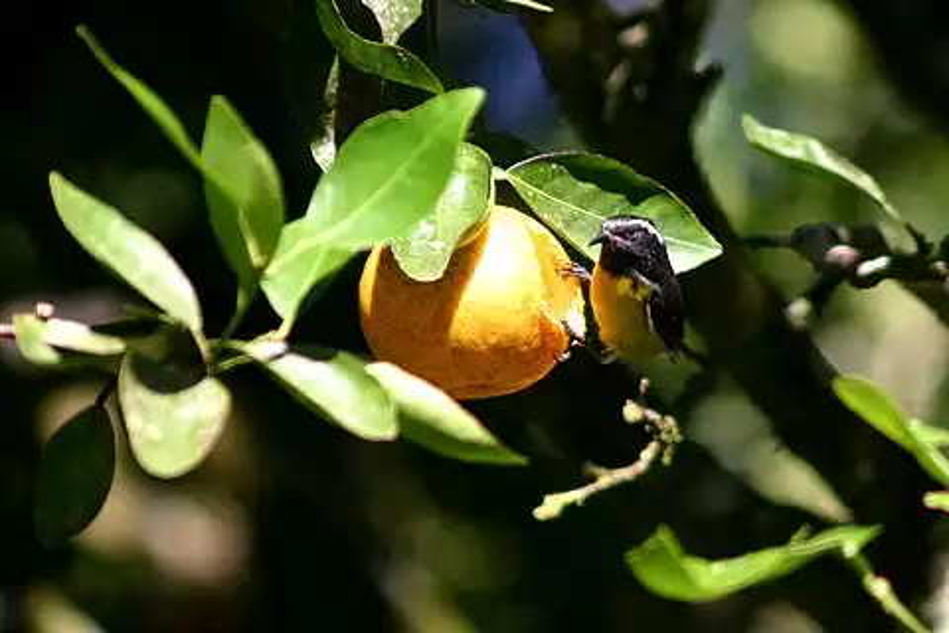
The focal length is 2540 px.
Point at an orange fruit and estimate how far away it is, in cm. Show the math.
Location: (477, 311)
Edge pixels: (364, 333), (580, 287)
Apparent size = √((580 - 364)² + (333 - 287)²) = 221 px
Actual size ≈ 7.7 cm
Depth = focal length × actual size / apparent size = 2540 × 7.7 / 221 = 88.5 cm
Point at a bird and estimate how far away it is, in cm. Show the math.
Location: (635, 291)
Edge pixels: (617, 216), (649, 357)
Apparent size = √((649 - 617)² + (357 - 216)²) = 145 px
Actual size ≈ 5.0 cm
Depth = focal length × actual size / apparent size = 2540 × 5.0 / 145 = 87.6 cm
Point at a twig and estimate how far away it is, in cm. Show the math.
Location: (623, 473)
Edge pixels: (536, 519), (673, 418)
Apparent size = √((673 - 536)² + (519 - 418)²) = 170 px
Actual size ≈ 6.3 cm
Depth = focal length × actual size / apparent size = 2540 × 6.3 / 170 = 94.1 cm
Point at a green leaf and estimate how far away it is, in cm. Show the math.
Location: (738, 570)
Edge pixels: (635, 574), (878, 533)
Apparent size = √((878 - 635)² + (574 - 533)²) = 246 px
Actual size ≈ 8.2 cm
Depth = focal length × actual size / apparent size = 2540 × 8.2 / 246 = 84.7 cm
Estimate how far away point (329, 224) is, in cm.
78.0
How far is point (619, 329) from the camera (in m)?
0.903
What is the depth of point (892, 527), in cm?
121.8
